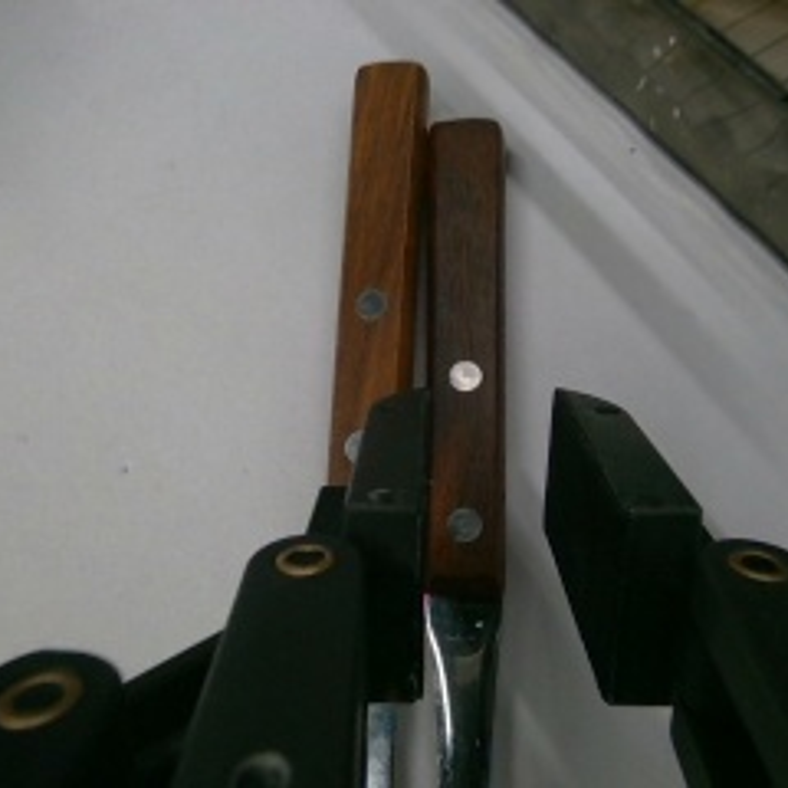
open gripper how much for the brown wooden handle at pixel (464, 178), in mm?
Answer:
Roughly 12 millimeters
